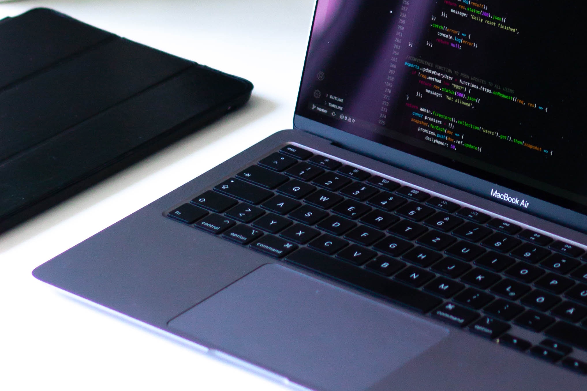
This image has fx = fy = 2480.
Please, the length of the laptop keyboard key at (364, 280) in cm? 8.5 centimetres
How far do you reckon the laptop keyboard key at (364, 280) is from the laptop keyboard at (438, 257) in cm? 3.9 centimetres
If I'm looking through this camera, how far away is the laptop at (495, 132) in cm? 118.1 centimetres
